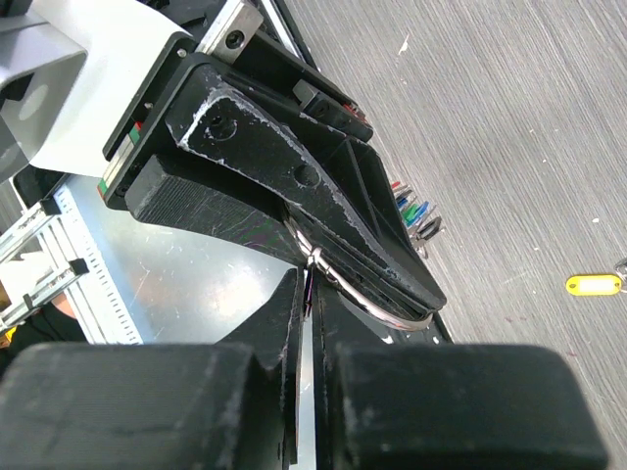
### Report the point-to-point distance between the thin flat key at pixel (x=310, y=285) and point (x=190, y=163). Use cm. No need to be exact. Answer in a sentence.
I'd say 6cm.

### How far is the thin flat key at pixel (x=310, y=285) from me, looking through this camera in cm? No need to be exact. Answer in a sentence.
The camera is 13cm from the thin flat key at pixel (x=310, y=285).

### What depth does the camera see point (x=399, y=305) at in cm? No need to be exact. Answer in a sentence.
The camera is 15cm from point (x=399, y=305).

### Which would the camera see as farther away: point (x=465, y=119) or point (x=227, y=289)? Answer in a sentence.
It would be point (x=227, y=289).

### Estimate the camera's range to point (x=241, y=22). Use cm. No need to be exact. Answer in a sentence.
It's 11cm away.

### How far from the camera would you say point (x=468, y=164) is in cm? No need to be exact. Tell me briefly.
43cm from the camera.

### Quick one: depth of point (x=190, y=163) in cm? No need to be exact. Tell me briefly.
Looks like 12cm.

